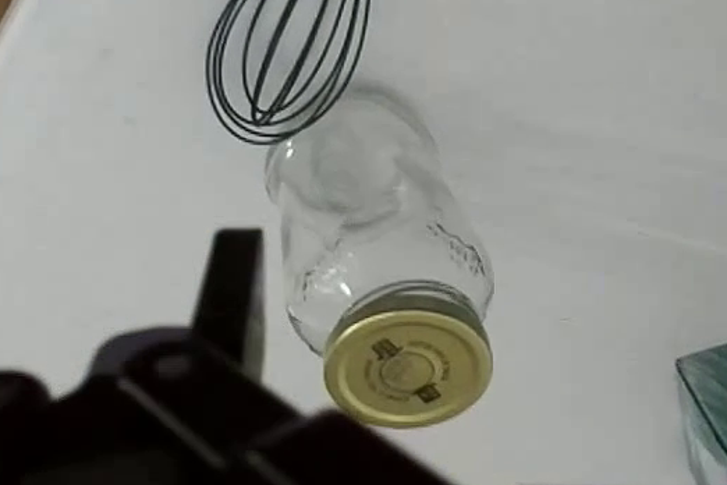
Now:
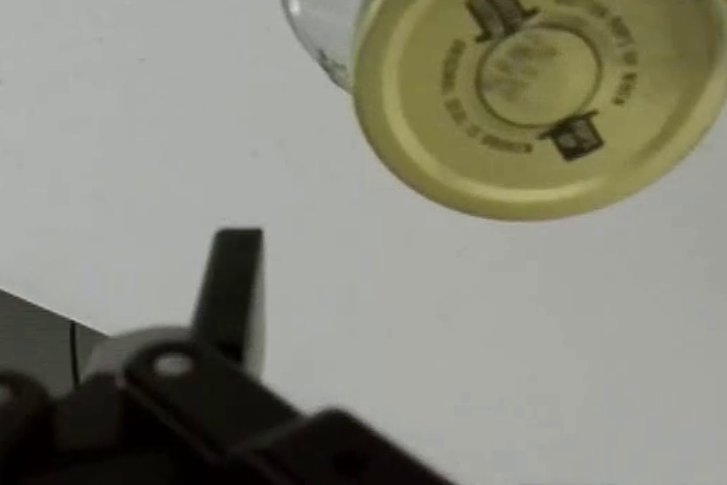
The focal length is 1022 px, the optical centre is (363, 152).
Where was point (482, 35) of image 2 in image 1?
[379, 357]
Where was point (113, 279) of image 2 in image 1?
hidden
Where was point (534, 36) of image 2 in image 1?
[402, 357]
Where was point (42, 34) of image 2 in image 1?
[140, 283]
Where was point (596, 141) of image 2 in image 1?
[437, 394]
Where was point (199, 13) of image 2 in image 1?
hidden
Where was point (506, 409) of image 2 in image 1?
out of view
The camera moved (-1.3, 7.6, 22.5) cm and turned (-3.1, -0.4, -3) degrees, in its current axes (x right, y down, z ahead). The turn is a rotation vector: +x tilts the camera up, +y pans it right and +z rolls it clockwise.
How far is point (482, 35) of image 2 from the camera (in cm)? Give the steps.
Same point in image 1: (379, 357)
Lens distortion: small
Without the rotation = (379, 357) rotated by (3.1, 0.4, 3) degrees = (377, 301)
Parallax in y = 301 − 35 = 266 px
Pixels from centre = 301 − 152 = 149 px
Depth = (focal length × move down − pixels from centre × move ahead) / parallax = (1022 × 7.6 − 149 × 22.5) / 266 = (7767.2 − 3352.5) / 266 = 4414.7 / 266 = 16.6 cm
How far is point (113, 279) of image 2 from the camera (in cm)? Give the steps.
Same point in image 1: hidden, so can't triangulate
Estimated depth ≈ 41.2 cm
